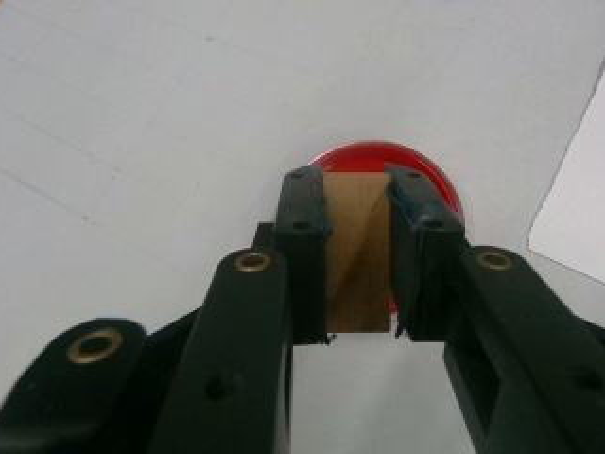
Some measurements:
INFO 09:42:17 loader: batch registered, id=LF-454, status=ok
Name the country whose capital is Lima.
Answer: Peru
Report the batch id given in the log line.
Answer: The batch id is LF-454.
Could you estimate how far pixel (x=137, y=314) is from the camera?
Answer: 19.5 cm
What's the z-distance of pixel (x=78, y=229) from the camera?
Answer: 21.6 cm
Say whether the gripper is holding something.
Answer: Yes, it is.
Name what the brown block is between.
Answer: The gripper's two dark jaws
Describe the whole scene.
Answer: A dark gripper with brass-coloured rings holds a brown wooden block between its two jaws. Behind the block is a round red object on a pale surface marked with faint lines. A white, paper-like piece with a rough edge lies at the right.
